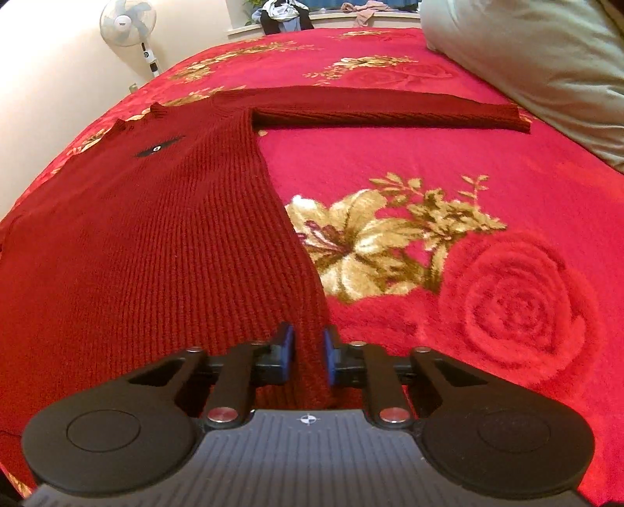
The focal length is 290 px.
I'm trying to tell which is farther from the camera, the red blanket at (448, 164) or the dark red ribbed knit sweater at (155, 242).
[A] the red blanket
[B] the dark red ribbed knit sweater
[A]
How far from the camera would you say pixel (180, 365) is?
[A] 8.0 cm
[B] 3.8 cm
[A]
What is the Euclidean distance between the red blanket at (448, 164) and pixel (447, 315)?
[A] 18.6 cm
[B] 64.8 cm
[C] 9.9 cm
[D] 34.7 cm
[A]
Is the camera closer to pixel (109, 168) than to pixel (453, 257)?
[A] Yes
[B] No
[B]
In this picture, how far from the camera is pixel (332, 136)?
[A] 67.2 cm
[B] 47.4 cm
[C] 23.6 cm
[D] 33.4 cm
[D]
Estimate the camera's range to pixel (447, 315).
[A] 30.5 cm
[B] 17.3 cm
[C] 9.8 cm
[B]
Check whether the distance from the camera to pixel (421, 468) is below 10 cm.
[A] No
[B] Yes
[B]
